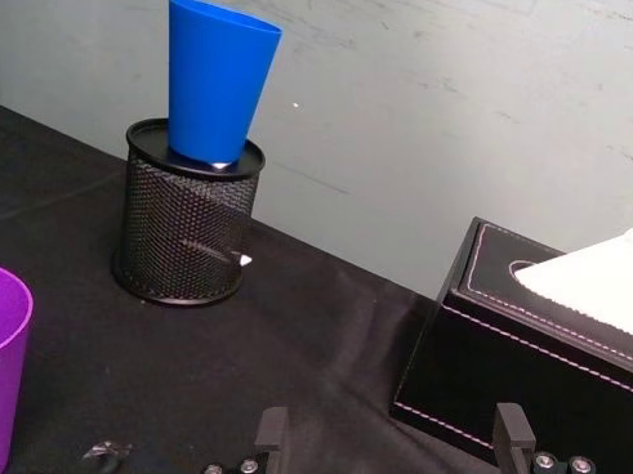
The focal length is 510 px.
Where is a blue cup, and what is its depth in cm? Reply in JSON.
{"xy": [222, 48], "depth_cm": 26.6}
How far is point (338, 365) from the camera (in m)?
0.330
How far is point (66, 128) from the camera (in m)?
0.853
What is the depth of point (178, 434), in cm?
24.9
